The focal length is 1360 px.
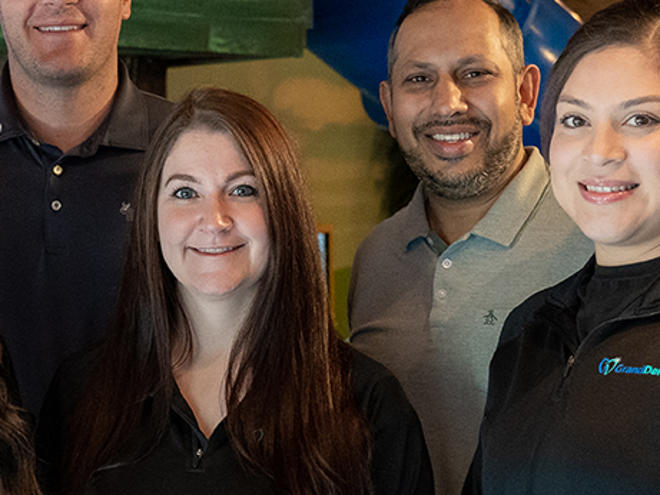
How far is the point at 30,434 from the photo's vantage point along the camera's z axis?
6.89 ft

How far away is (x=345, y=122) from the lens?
984 cm

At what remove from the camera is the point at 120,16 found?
283 centimetres

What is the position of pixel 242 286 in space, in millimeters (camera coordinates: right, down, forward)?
(-133, 60, 2085)

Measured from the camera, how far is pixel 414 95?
9.04 feet

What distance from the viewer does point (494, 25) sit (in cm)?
278

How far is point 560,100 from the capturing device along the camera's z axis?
6.75 ft

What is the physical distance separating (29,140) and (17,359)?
454mm

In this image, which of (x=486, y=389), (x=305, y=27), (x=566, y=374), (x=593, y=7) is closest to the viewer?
(x=566, y=374)

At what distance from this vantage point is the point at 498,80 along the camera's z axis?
2.75m

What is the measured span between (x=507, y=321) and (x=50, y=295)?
38.6 inches

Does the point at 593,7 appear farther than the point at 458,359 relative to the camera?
Yes

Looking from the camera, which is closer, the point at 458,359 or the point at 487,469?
the point at 487,469

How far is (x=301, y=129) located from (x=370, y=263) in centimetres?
671

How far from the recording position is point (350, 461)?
2.01 m

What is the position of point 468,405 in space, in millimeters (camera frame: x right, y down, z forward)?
(242, 284, 2545)

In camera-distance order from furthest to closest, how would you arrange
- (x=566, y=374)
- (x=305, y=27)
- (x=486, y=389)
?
(x=305, y=27), (x=486, y=389), (x=566, y=374)

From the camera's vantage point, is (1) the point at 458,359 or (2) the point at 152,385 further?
(1) the point at 458,359

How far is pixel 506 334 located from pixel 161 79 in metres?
2.44

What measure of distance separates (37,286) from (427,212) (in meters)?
0.79

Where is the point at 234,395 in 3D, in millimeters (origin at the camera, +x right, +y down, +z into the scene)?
(-143, 222, 2048)

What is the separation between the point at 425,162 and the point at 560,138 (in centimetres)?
70

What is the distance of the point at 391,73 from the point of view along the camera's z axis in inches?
113
